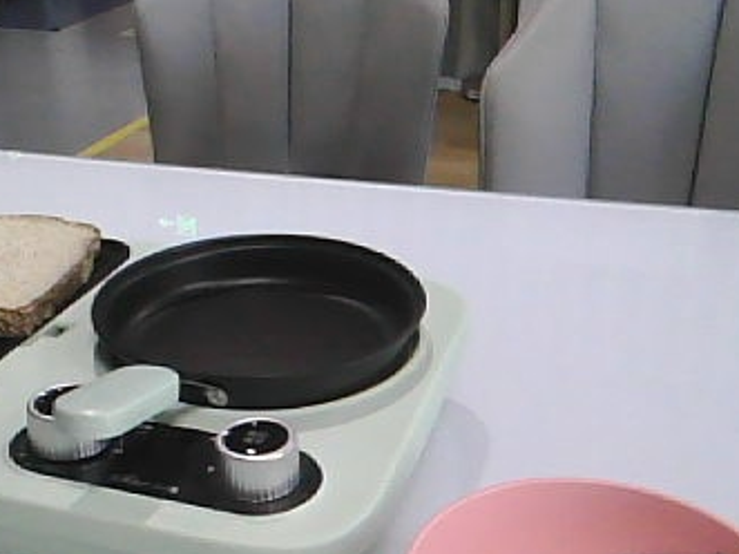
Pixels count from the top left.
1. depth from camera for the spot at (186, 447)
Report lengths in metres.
It's 0.45 metres away.
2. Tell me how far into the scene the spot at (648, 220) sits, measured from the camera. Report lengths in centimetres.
Somewhere near 86 centimetres.
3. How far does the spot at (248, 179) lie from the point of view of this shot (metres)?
Roughly 0.95 metres from the viewpoint.
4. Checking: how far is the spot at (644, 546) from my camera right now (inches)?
The camera is 17 inches from the spot at (644, 546).
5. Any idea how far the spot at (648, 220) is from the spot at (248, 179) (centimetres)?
They're about 33 centimetres apart.
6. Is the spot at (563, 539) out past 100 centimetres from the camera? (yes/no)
no
